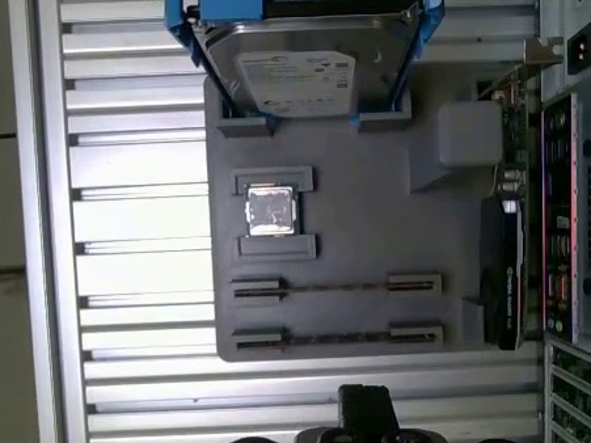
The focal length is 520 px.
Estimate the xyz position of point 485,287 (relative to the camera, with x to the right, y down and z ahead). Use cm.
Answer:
(12.2, 4.3, 32.4)

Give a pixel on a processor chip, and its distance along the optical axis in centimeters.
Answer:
[271,210], 36.0 centimeters

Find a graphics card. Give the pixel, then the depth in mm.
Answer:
(503, 273), 294 mm

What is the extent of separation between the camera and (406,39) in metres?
0.246

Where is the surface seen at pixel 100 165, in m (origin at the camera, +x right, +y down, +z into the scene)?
(-0.141, -0.040, 0.387)

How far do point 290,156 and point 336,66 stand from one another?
0.108 metres

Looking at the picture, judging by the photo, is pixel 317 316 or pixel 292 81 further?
pixel 317 316

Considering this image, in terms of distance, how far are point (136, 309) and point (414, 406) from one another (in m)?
0.217

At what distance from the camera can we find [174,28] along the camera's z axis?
0.750 feet

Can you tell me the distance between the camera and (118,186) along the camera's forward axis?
387mm

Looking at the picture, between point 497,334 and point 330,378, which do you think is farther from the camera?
point 330,378

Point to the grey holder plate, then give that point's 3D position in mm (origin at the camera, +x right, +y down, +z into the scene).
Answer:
(353,239), at (41, 13, 367)

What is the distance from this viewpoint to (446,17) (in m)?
0.379

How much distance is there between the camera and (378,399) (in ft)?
0.505

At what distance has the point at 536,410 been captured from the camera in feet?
1.191

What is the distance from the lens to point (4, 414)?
119.4 centimetres

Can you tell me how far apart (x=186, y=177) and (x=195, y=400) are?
164 millimetres

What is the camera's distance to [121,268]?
0.384 m

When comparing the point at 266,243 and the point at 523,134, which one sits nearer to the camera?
the point at 523,134

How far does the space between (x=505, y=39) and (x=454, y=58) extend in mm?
39
